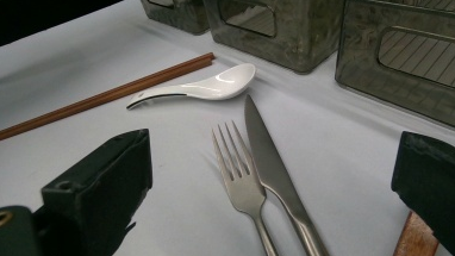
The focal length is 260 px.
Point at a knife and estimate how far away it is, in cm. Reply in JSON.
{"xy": [272, 172], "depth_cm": 17.4}
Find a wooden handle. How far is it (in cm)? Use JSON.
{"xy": [418, 242], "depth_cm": 12.4}
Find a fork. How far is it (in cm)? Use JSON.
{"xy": [244, 187], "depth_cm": 17.0}
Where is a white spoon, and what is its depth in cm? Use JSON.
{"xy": [219, 87], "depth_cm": 23.8}
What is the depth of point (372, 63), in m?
0.196
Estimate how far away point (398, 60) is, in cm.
24.3
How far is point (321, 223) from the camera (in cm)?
14.8
